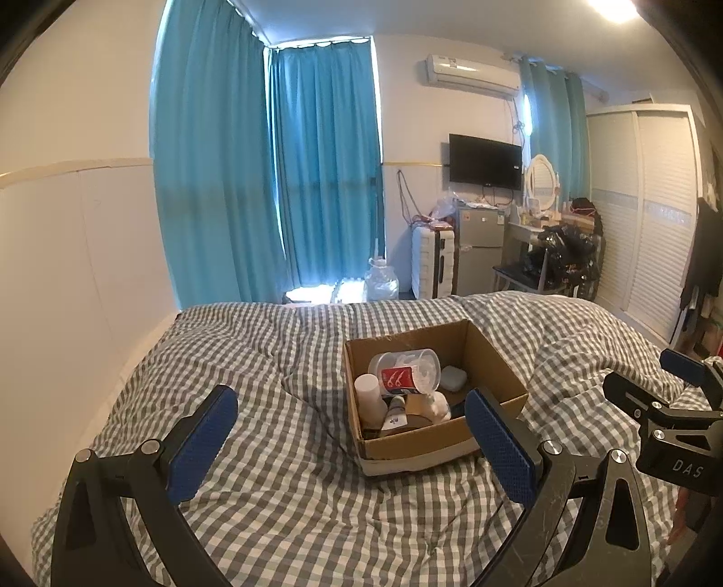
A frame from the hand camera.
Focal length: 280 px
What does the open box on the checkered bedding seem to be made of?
Cardboard
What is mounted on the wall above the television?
An air conditioner
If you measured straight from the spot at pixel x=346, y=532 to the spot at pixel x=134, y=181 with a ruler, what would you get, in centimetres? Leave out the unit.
97.8
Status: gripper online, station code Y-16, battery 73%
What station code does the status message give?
The station code is Y-16.
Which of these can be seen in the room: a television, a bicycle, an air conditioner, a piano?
A television and an air conditioner
